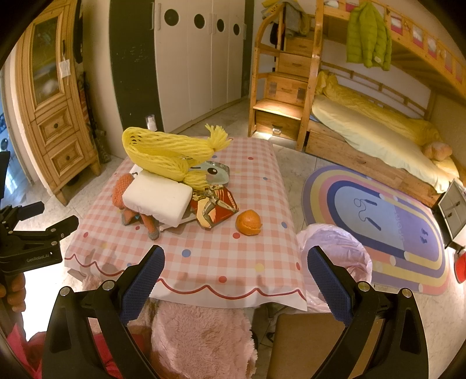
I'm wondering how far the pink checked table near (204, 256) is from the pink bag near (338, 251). 472 mm
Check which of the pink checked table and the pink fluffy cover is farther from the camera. the pink checked table
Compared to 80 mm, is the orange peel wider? no
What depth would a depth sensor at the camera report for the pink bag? 515 mm
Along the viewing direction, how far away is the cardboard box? 253 mm
